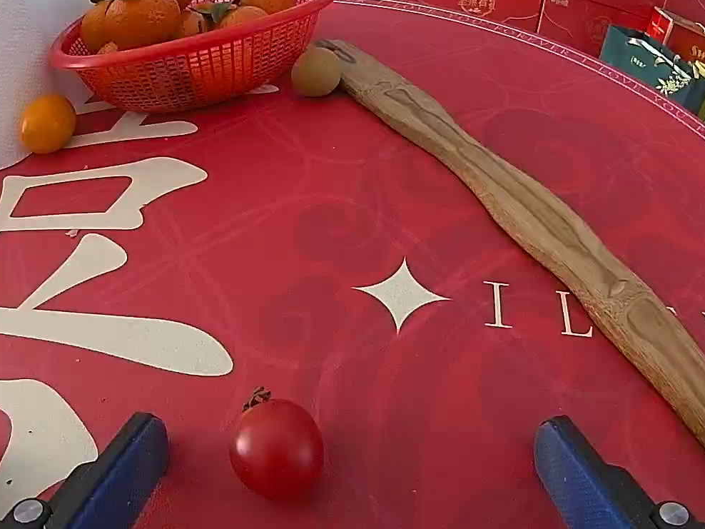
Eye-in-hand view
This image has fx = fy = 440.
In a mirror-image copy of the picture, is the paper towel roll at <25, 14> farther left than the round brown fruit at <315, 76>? no
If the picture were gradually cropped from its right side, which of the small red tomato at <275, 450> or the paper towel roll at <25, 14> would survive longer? the paper towel roll
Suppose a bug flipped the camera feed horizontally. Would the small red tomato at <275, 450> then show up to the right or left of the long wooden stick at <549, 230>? right
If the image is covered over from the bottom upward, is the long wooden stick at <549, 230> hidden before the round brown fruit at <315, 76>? yes
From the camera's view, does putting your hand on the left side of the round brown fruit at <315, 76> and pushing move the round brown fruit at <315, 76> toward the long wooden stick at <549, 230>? yes
